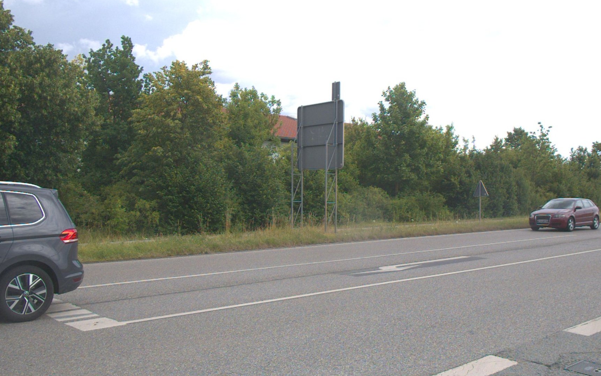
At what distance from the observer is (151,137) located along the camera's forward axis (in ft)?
81.8

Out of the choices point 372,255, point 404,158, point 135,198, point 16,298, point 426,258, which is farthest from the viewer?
point 404,158

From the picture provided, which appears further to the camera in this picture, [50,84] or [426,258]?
[50,84]

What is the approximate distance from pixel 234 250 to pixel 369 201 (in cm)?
1640

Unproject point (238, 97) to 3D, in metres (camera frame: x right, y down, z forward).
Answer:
(-3.92, -5.47, 35.69)

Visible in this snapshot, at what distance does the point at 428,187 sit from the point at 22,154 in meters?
26.3

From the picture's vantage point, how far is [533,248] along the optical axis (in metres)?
16.4

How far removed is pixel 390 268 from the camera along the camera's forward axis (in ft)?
39.4

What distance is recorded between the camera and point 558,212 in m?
25.0

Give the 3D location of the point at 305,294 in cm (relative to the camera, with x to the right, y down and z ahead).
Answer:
(7, 159, 883)

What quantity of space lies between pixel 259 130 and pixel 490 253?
1898 centimetres

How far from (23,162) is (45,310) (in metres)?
15.3

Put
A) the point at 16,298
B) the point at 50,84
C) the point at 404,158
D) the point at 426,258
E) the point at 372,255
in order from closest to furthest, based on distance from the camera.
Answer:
the point at 16,298 < the point at 426,258 < the point at 372,255 < the point at 50,84 < the point at 404,158

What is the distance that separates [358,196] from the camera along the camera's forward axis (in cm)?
3237

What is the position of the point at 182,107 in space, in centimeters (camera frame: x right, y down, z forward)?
(-524, -341, 2489)

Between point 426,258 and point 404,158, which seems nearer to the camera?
point 426,258

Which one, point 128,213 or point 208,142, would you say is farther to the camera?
point 208,142

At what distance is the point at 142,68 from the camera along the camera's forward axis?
29.8m

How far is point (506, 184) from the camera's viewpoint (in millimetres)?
41000

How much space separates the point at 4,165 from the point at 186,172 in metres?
6.95

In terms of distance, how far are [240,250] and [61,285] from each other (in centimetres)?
941

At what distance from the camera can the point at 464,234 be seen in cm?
2288

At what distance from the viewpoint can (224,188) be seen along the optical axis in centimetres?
2455
